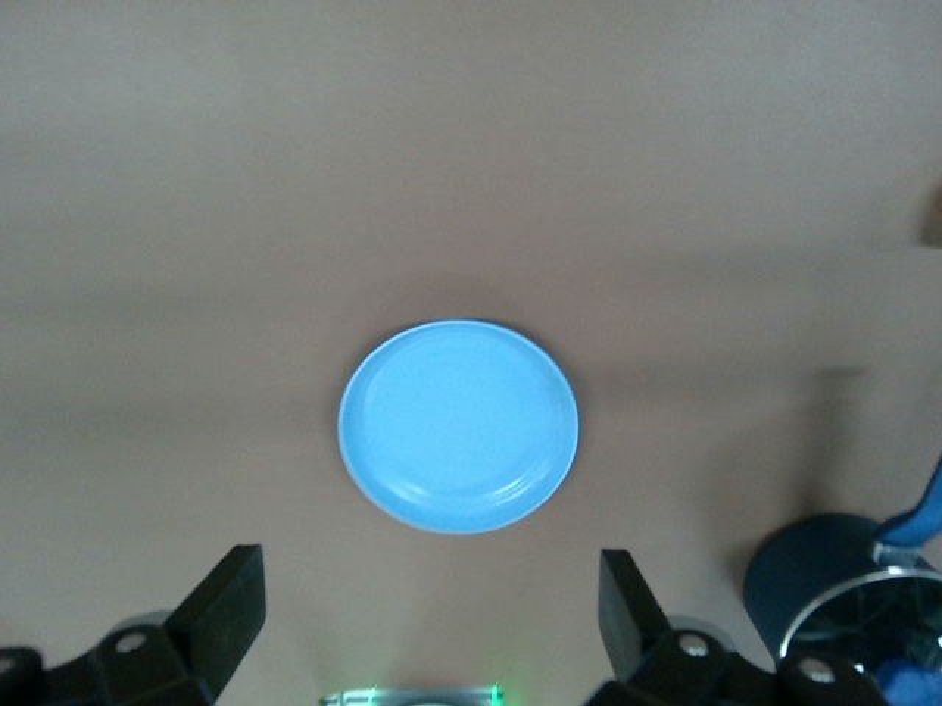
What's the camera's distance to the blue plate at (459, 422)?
approximately 48.7 cm
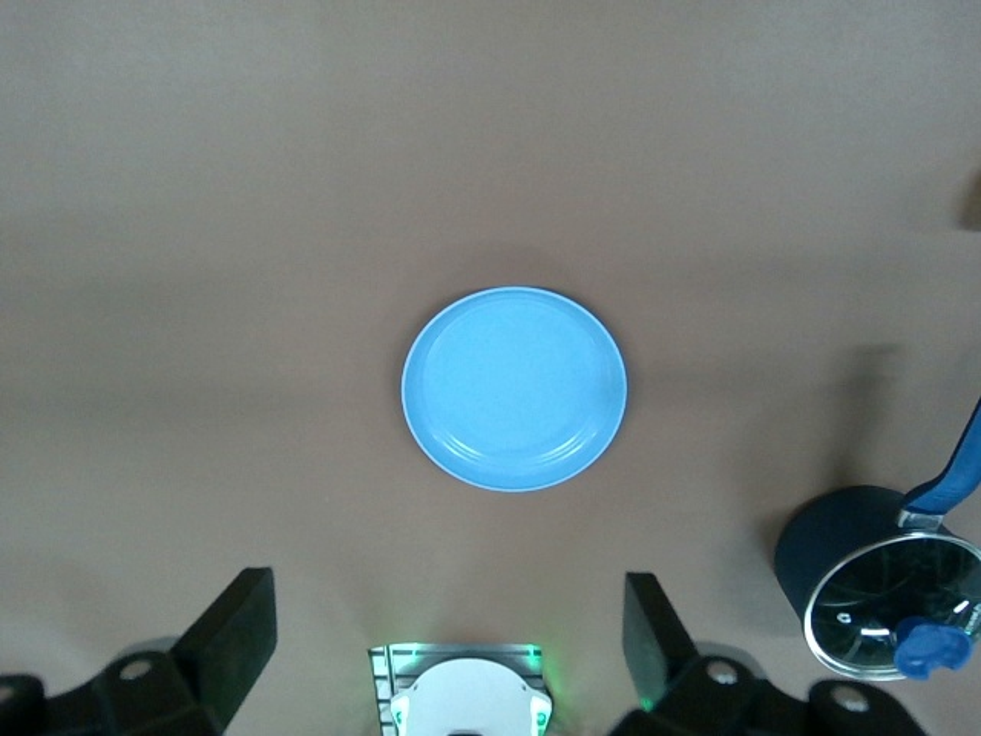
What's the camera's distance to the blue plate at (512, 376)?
approximately 53.4 cm
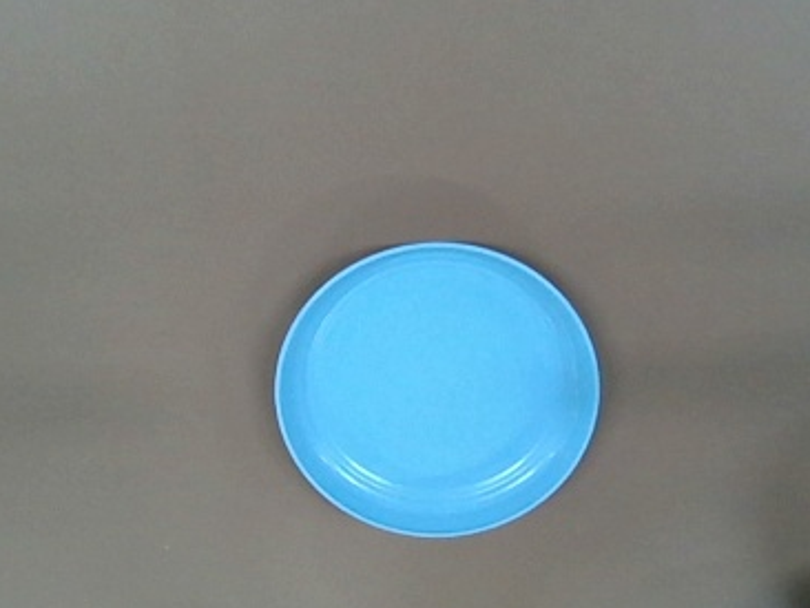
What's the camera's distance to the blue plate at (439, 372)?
approximately 53.5 cm
